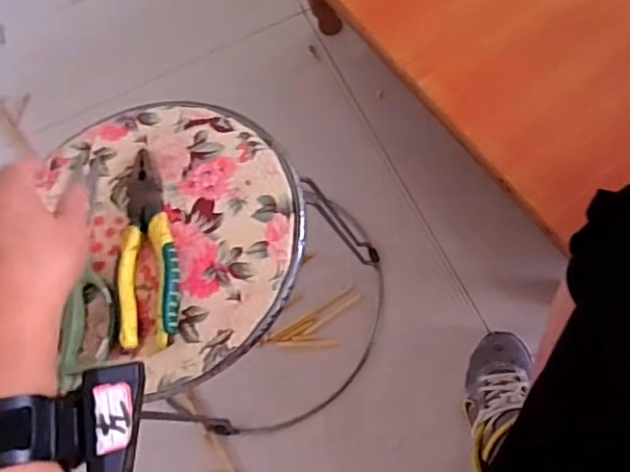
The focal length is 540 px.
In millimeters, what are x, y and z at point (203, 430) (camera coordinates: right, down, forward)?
(-136, 256, 806)

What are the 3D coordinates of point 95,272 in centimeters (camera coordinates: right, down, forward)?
(-18.9, 2.9, 55.7)

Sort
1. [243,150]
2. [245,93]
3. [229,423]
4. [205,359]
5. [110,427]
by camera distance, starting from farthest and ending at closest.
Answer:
[245,93], [229,423], [243,150], [205,359], [110,427]

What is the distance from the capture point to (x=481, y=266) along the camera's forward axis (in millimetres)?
941

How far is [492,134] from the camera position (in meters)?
0.569

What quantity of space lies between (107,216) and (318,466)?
44.3cm

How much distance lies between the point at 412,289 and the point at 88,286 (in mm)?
437

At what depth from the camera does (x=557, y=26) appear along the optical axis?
1.908 ft

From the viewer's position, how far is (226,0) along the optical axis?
3.376 ft

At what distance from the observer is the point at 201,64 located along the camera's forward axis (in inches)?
39.97

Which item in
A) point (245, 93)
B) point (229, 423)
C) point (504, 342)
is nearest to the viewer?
point (504, 342)

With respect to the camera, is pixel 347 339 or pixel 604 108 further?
pixel 347 339

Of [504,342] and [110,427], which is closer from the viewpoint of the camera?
[110,427]

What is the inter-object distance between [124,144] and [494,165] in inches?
14.92

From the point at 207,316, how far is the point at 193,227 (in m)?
0.088

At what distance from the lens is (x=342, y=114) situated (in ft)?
2.979

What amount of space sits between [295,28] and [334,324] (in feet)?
1.738

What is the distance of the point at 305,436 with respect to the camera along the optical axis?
80.5 cm

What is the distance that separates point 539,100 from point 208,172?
0.361m

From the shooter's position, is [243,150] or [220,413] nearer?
[243,150]

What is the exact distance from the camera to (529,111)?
564 millimetres

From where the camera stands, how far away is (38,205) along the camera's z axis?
0.421 meters

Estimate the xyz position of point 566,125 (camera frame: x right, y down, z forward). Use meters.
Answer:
(0.280, -0.124, 0.553)
